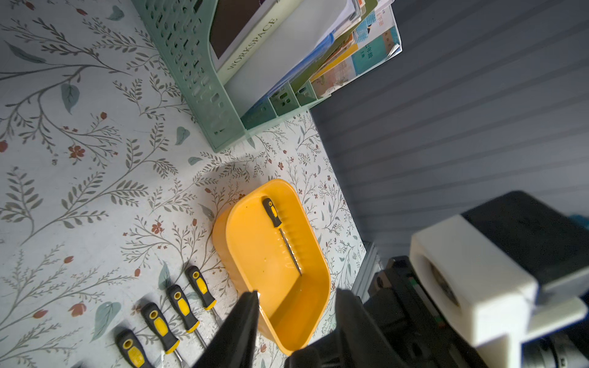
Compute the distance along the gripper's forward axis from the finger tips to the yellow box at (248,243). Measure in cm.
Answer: about 20.7 cm
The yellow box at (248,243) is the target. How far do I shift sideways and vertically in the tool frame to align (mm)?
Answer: 77 mm left / 154 mm down
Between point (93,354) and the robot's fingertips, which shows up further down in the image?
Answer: point (93,354)
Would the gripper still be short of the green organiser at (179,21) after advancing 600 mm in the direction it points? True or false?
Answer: false
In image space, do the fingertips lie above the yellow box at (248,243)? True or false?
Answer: false
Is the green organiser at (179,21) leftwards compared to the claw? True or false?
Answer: true
